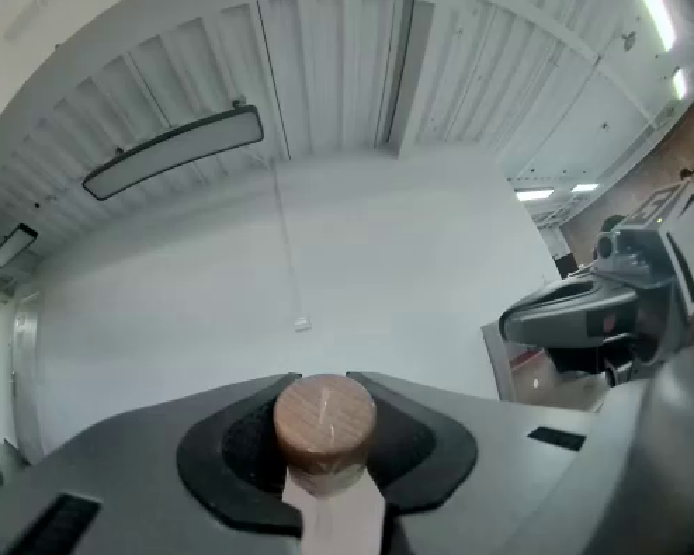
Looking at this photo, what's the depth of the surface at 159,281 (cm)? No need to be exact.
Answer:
115 cm
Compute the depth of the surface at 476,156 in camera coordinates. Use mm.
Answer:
1700 mm
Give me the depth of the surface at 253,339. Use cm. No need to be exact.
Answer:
108 cm
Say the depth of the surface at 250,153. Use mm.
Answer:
1332 mm
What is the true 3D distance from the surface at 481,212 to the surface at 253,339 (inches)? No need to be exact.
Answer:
70 in
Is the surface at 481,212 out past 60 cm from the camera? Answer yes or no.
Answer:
Yes
